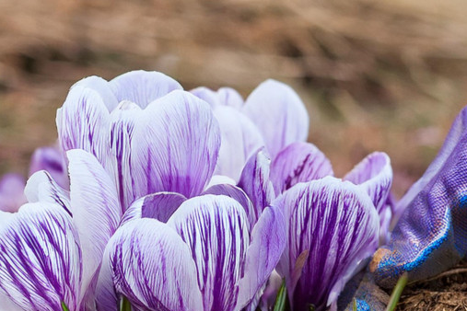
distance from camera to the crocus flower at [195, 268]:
28.7 cm
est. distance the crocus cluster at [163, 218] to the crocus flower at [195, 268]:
2.0 cm
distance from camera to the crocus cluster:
30.0 cm
